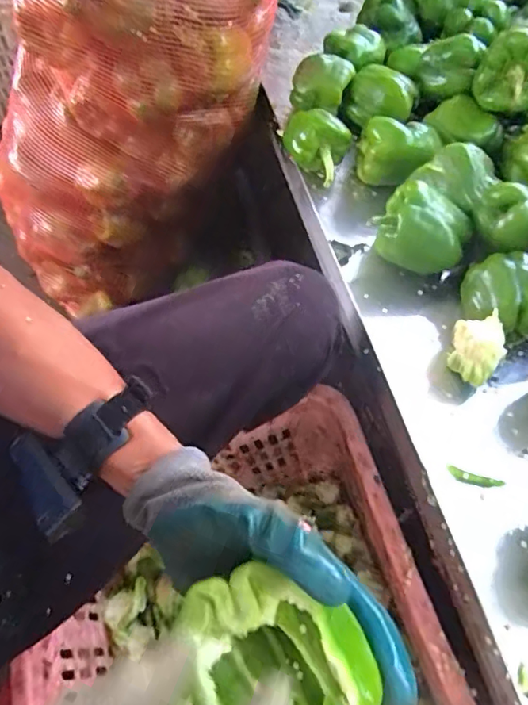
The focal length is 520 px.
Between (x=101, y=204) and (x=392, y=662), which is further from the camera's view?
(x=101, y=204)

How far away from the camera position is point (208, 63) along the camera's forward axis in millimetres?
555

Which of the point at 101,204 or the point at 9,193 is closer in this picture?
the point at 101,204

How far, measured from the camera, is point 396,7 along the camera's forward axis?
0.618m

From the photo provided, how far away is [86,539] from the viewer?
0.423 meters

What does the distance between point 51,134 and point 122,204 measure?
0.129m

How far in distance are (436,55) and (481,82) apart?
2.54 inches

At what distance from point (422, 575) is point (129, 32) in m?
0.597

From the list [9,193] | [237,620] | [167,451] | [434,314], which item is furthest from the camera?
[9,193]

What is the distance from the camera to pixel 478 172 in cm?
50.5

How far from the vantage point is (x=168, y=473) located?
1.106ft

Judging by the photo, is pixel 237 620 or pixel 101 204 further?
pixel 101 204

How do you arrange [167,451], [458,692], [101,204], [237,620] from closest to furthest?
[237,620]
[167,451]
[458,692]
[101,204]

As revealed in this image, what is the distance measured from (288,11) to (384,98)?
0.994ft

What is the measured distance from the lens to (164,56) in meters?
0.542

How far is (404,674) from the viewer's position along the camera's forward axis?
28.8 cm

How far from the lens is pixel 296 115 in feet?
1.833

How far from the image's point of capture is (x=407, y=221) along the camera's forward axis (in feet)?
1.550

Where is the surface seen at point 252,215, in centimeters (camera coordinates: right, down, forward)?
(-2.0, -24.2, 88.6)

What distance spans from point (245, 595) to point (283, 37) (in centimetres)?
73.2

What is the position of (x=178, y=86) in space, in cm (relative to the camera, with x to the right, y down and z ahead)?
(-9.7, -30.5, 56.5)

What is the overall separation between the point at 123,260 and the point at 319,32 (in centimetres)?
45.2

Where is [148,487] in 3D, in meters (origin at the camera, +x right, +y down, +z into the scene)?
(-0.073, 0.084, 0.335)
